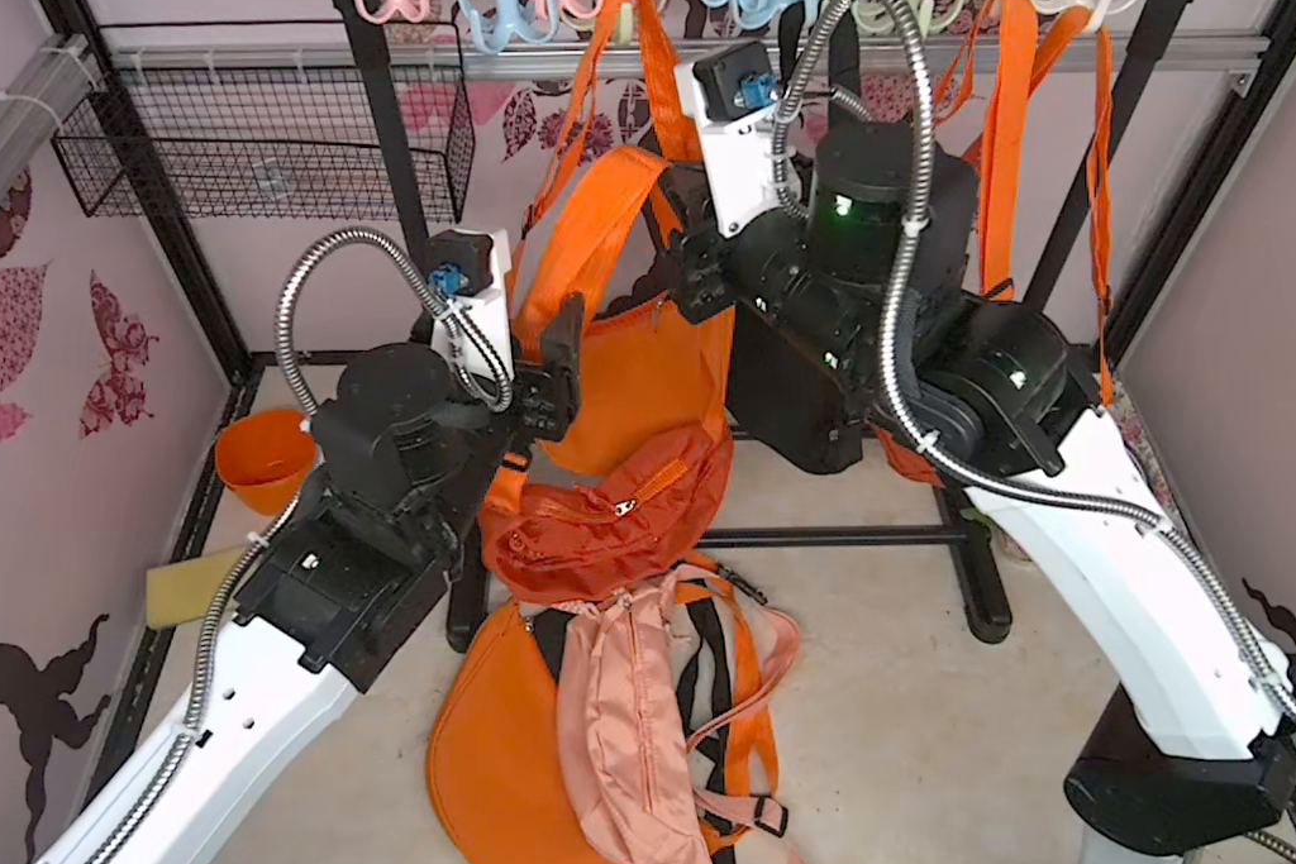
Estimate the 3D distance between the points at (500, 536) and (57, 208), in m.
0.54
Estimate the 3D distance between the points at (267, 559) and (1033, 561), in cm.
39.8
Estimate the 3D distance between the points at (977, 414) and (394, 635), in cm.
30.9
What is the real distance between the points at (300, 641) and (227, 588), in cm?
5.9
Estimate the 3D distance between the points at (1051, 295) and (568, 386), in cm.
51.2
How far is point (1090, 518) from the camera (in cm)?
42.1
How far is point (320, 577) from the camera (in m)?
0.47
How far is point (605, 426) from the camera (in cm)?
92.0
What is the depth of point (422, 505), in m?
0.48
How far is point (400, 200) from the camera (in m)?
0.76
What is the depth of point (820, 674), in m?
0.95
